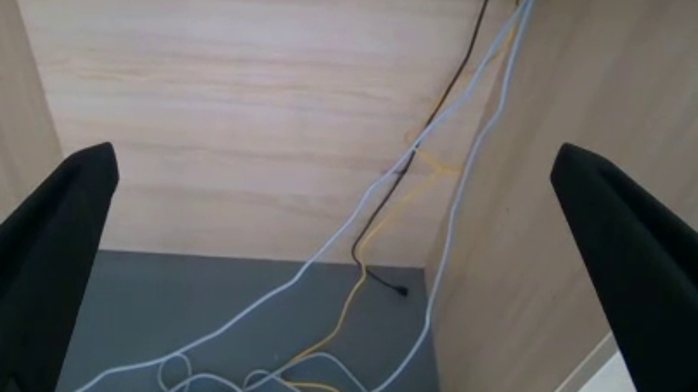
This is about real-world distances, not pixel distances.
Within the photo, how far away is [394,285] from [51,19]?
0.813 meters

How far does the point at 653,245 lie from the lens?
0.336 feet

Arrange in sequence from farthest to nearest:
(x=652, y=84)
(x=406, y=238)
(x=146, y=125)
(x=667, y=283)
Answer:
(x=406, y=238) → (x=146, y=125) → (x=652, y=84) → (x=667, y=283)

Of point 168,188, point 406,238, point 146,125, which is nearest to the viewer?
point 146,125

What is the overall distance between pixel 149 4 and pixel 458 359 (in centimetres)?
77.4

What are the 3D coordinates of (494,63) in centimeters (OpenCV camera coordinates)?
(21.8, -19.9, 90.5)

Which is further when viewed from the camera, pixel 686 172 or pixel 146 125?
pixel 146 125

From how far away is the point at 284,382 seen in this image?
3.605ft

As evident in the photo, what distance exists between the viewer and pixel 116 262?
3.964ft

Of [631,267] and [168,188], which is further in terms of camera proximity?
[168,188]

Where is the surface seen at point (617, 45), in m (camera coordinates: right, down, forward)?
(0.282, -0.158, 0.645)

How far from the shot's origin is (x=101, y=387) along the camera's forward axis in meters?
1.053

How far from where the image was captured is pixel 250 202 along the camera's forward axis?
113.2cm

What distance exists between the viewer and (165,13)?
0.844 meters

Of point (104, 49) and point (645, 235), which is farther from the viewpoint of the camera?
point (104, 49)

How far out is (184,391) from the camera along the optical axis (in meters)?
1.067

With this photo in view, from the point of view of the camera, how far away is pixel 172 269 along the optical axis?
1.213m

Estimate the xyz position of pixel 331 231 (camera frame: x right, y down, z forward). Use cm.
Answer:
(-3.7, 7.4, 119.7)

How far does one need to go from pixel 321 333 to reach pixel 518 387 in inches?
17.47

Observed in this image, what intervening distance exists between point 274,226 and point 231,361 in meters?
0.274

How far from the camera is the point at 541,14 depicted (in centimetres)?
81.9

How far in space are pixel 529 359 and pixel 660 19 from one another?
443mm

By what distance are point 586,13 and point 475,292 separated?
475 millimetres
